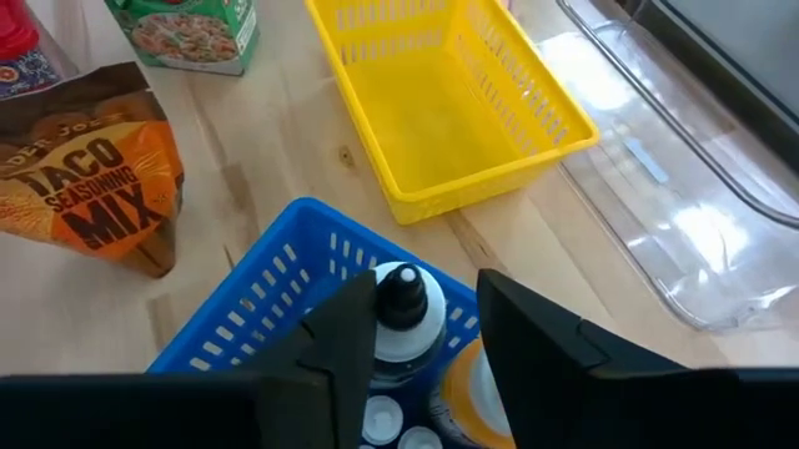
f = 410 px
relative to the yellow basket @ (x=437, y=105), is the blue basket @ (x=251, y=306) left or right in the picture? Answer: left
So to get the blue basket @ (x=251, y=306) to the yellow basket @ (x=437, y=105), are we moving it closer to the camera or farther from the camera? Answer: farther
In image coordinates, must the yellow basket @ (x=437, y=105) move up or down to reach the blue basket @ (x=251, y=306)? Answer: down
